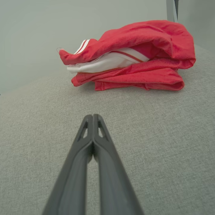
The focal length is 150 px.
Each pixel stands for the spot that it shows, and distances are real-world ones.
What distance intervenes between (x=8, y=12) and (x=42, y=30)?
0.143 m

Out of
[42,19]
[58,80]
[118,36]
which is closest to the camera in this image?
[118,36]

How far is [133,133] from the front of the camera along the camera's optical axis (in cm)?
20.0

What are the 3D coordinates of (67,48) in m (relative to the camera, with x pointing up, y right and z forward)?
(0.276, -0.183, 0.663)

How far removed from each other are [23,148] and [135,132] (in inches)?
7.00

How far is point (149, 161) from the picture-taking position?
0.173 m

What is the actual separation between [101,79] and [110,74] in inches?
0.72

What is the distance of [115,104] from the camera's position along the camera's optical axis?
244mm

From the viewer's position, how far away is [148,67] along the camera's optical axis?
23.9 cm

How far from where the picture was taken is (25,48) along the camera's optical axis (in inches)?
24.75

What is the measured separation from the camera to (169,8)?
64.9 cm

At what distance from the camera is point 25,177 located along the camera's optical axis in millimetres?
193

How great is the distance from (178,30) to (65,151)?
25.4 cm

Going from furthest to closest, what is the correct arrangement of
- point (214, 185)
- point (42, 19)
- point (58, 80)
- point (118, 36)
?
point (42, 19), point (58, 80), point (118, 36), point (214, 185)

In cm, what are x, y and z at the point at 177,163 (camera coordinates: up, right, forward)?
(-6.0, 7.3, 16.6)

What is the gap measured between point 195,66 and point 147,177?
20.9cm

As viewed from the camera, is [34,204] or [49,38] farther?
[49,38]

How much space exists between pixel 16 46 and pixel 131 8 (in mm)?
524

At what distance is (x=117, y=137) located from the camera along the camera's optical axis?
0.201m

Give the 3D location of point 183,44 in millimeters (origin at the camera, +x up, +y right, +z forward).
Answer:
(93, 110, 229)

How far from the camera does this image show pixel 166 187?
0.155 meters

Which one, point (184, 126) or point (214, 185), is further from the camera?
point (184, 126)

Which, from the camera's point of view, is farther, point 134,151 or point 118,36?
point 118,36
